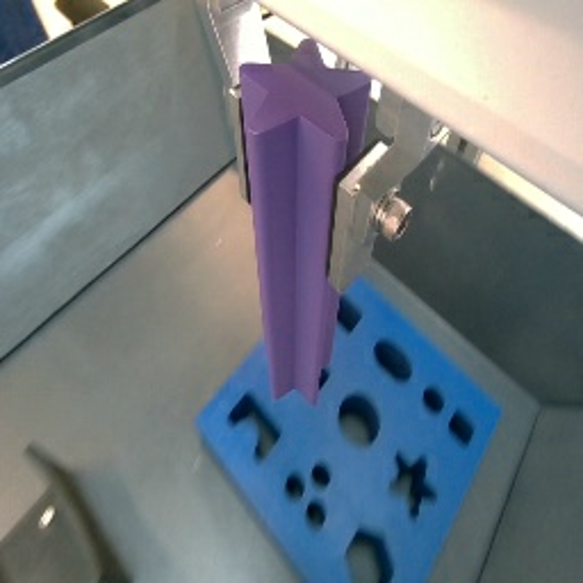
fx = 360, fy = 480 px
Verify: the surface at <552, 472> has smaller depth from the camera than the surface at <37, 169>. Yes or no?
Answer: yes
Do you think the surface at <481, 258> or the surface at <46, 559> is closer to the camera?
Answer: the surface at <46, 559>
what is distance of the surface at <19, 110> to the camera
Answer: 442mm
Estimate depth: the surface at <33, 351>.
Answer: 445mm
